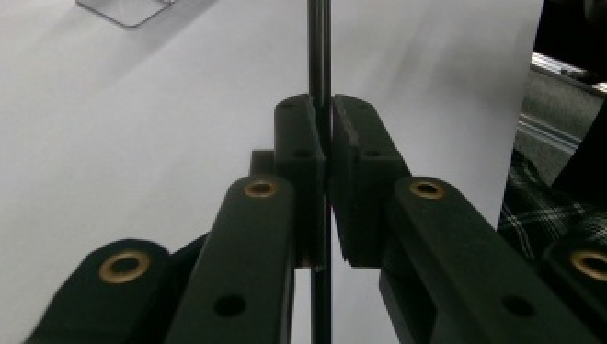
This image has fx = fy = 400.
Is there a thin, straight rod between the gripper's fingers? Yes, there is.
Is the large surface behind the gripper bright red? No, it's white or pale grey.
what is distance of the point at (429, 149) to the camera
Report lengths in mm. That's 267 millimetres.
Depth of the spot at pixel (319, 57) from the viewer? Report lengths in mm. Estimated at 112 millimetres.
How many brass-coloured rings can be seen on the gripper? There are four brass-coloured rings.
